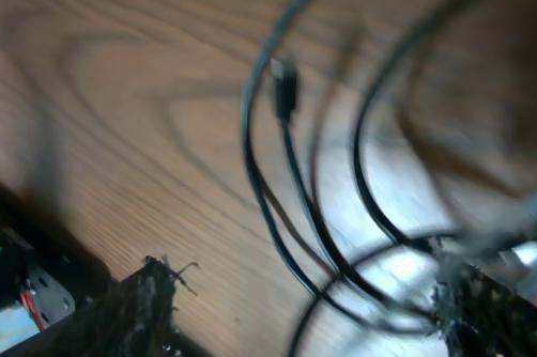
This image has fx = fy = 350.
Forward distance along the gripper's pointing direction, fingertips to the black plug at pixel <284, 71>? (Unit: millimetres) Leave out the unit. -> 99
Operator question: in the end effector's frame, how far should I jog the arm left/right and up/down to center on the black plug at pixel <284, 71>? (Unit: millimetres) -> left 6 / up 43
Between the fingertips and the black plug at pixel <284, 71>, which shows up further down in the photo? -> the fingertips
